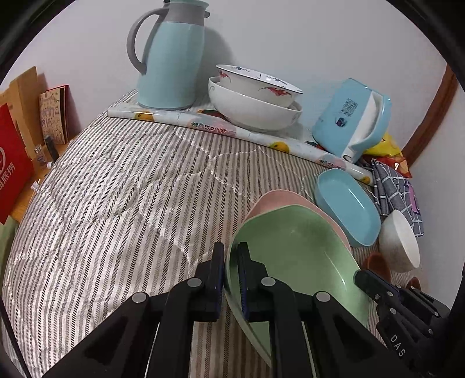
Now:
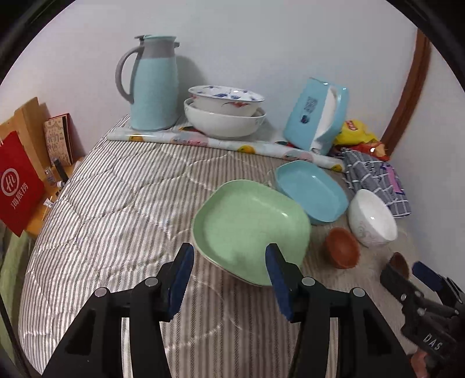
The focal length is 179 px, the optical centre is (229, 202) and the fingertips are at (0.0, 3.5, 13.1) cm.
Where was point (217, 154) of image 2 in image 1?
[245, 148]
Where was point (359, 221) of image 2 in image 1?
[394, 246]
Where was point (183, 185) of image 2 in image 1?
[206, 186]
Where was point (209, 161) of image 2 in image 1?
[238, 155]
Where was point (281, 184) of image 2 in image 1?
[320, 195]
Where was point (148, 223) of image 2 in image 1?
[158, 238]
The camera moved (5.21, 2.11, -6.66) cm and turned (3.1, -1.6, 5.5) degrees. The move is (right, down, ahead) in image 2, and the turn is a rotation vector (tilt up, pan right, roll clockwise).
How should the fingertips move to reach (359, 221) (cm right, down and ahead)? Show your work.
Match in image 1: (394, 246)
Lens distortion: too large to triangulate
Depth: about 24.1 cm
Right of the camera: about 21.7 cm
Down from the camera: about 3.2 cm
Offset = (right, down, depth) - fingertips = (21.7, 3.2, 24.1) - (0.0, 3.5, 13.1) = (21.7, -0.3, 11.0) cm
Would closing now pinch that exact spot? no
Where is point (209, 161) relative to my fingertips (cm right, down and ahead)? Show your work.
Match in image 1: (238, 155)
Lens distortion: small
Corrected for the turn = (238, 155) rotated by (-3.1, 1.6, -5.5) degrees = (239, 164)
Disparity in x = 239 - 209 = 30 px
Pixels from centre = 239 - 229 = 10 px
Depth = (focal length * move right - pixels from centre * move ahead) / disparity = (179 * 5.21 - 10 * (-6.66)) / 30 = (932.59 - (-66.6)) / 30 = 999.19 / 30 = 33.3 cm
Right of the camera: about -3.7 cm
Down from the camera: about -7.8 cm
Offset = (right, down, depth) - fingertips = (-3.7, -7.8, 33.3) - (0.0, 3.5, 13.1) = (-3.7, -11.3, 20.2) cm
Would closing now pinch that exact spot? no
